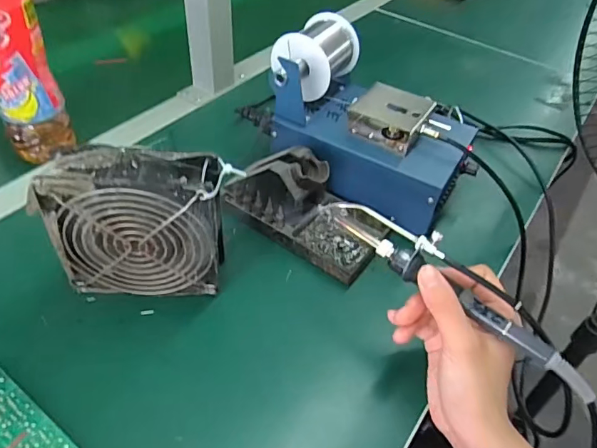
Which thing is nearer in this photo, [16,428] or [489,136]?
[16,428]

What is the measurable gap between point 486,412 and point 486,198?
0.877 ft

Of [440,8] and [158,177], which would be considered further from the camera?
[440,8]

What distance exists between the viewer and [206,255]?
0.363m

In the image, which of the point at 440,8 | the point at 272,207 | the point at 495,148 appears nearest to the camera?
the point at 272,207

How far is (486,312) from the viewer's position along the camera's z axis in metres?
0.318

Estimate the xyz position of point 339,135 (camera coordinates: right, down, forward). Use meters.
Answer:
(0.040, -0.085, 0.456)

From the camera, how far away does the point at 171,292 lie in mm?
390

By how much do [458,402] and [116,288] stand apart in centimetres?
26.9

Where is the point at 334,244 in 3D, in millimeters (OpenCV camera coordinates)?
(33, 19, 441)

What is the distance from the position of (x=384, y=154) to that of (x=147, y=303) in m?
0.247

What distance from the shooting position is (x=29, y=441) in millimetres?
299

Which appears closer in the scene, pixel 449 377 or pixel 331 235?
pixel 449 377

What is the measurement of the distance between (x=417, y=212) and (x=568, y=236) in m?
1.455

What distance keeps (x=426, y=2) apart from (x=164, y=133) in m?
0.621

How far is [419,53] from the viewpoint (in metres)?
0.769

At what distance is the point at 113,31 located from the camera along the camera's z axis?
0.939 meters

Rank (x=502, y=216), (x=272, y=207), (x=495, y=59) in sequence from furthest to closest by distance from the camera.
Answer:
(x=495, y=59), (x=502, y=216), (x=272, y=207)

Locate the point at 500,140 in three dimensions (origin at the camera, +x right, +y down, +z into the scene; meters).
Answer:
(0.244, -0.102, 0.577)

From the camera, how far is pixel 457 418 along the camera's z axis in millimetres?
314

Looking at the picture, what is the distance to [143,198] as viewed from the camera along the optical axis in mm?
320

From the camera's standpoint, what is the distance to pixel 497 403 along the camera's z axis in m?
0.310

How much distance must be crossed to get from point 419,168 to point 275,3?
0.534 meters
